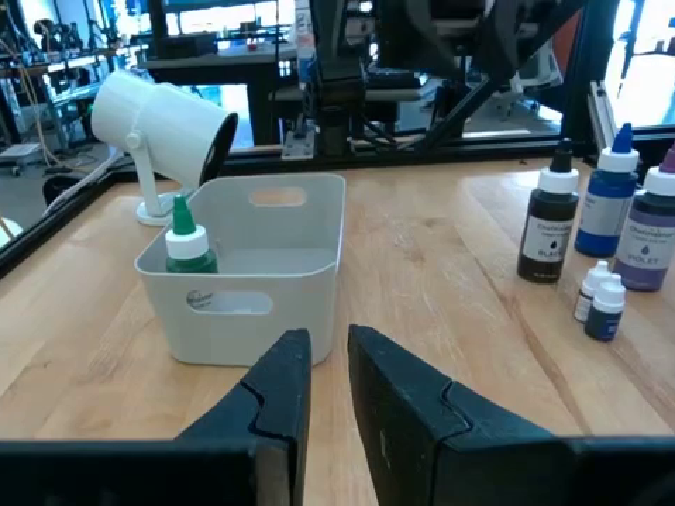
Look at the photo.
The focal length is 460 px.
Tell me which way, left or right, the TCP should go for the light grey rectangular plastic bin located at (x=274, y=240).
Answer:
Confirmed: left.
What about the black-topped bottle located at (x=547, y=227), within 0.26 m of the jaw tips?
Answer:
No
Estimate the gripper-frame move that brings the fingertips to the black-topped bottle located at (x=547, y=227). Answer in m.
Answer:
The fingertips will meet the black-topped bottle located at (x=547, y=227) after a gripper-frame move of 0.209 m to the right, 0.048 m down and 0.269 m forward.
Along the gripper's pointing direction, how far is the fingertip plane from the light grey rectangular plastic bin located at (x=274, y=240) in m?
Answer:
About 0.343 m along the axis.
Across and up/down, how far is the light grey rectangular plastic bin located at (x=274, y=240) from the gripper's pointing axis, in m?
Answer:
Shift 0.020 m to the left and 0.083 m down.
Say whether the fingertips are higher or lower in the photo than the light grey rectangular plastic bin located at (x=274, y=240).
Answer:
In the photo, the fingertips appear lower than the light grey rectangular plastic bin located at (x=274, y=240).
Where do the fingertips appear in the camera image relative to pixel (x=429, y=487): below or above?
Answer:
In the camera image, the fingertips are above pixel (x=429, y=487).
